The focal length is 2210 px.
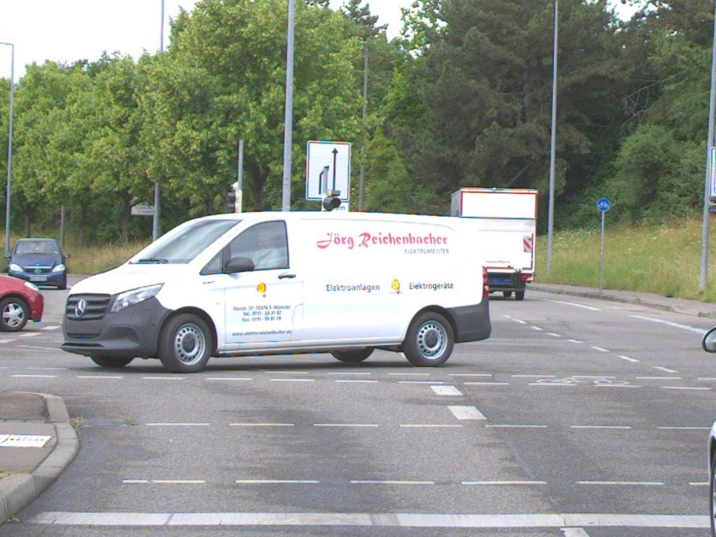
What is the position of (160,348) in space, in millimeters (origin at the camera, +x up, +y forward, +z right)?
(-894, 24949, -2229)

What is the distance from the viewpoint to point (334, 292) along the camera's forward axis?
25.9 meters

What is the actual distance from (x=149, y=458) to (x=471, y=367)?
12.0 metres

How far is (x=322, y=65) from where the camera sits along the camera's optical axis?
70.8 m

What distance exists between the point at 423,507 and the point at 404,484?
1053 mm

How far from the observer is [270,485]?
44.4 ft

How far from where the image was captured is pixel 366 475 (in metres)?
14.1

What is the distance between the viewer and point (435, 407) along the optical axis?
782 inches

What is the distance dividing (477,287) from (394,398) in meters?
6.03

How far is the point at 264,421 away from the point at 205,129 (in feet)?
166

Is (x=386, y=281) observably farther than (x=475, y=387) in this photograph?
Yes

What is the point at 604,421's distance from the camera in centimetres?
1857

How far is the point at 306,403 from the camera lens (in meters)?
20.1

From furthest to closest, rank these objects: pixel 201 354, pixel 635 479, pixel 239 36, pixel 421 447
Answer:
pixel 239 36 > pixel 201 354 > pixel 421 447 > pixel 635 479

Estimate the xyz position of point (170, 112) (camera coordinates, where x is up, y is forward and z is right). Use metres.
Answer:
(5.43, 77.44, -6.57)

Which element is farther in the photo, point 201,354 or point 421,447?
point 201,354

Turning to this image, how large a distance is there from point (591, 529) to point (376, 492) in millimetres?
2072

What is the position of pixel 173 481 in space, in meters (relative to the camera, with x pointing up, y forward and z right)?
(-1.33, 13.88, -1.16)

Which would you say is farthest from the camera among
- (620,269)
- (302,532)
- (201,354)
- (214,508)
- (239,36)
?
(620,269)

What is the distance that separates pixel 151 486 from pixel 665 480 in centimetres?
329

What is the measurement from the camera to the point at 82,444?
1592cm

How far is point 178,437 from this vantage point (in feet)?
55.1

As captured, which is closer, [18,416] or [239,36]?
[18,416]
